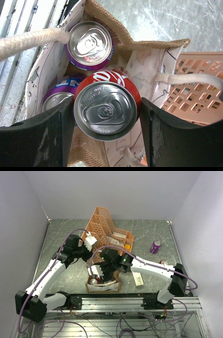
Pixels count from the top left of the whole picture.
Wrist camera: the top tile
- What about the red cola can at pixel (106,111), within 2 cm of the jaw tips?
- No
